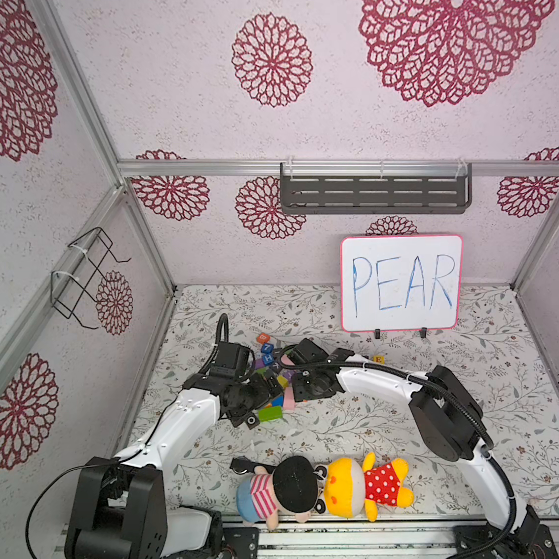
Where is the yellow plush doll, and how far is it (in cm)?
(350, 488), 76.3 cm
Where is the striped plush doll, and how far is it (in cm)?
(291, 489), 74.3 cm
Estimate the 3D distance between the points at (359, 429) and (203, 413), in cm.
46.6
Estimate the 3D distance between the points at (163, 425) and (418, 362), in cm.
72.6
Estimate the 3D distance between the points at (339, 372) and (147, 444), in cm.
34.3
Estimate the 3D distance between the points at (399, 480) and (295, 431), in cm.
27.6
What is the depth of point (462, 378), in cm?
101.8
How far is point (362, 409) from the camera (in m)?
0.96
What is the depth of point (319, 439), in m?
0.91
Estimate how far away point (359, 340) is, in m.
1.10
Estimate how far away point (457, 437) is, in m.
0.56
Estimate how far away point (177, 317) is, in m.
1.16
